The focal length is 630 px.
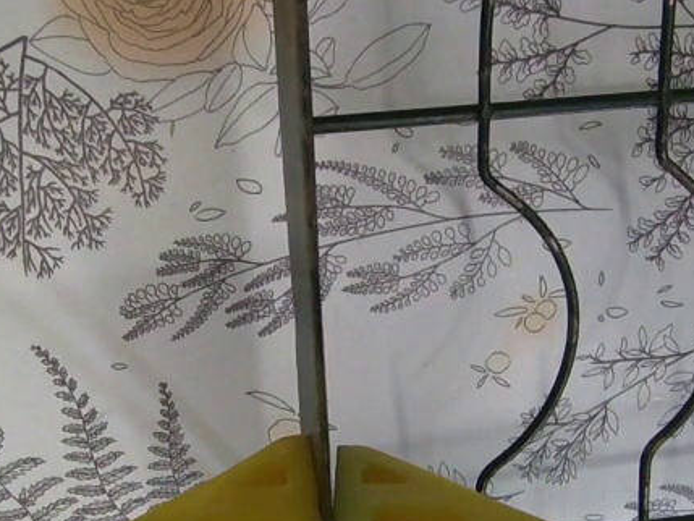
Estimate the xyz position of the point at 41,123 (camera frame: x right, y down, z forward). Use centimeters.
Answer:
(-6.1, -2.7, 12.3)

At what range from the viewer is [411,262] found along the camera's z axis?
142 mm

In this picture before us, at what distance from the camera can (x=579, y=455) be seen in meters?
0.16

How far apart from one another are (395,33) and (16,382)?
11.0cm

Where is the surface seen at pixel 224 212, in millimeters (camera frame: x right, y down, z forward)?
(-26, -10, 133)

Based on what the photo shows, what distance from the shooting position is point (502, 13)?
13.2cm

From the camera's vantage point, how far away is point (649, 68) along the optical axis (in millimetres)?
139

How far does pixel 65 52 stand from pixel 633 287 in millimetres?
135

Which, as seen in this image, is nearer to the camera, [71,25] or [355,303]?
[71,25]

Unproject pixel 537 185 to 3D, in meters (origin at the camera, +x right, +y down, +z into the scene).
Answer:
(0.042, -0.017, 0.142)

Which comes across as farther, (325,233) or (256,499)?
(325,233)

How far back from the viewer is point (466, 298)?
14.6 cm

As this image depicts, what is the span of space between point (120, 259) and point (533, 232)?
0.299 ft

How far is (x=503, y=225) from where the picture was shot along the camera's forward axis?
0.14 m

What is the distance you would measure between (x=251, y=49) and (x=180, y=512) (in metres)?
0.09

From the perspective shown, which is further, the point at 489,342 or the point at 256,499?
the point at 489,342

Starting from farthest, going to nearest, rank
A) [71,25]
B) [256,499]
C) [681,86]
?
[681,86]
[71,25]
[256,499]

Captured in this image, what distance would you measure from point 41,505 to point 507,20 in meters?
0.15

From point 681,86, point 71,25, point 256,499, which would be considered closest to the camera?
point 256,499

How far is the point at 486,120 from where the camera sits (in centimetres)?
13.4

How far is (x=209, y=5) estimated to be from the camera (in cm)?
12.2

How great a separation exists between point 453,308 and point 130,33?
0.09 m

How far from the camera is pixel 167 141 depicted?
5.02 inches
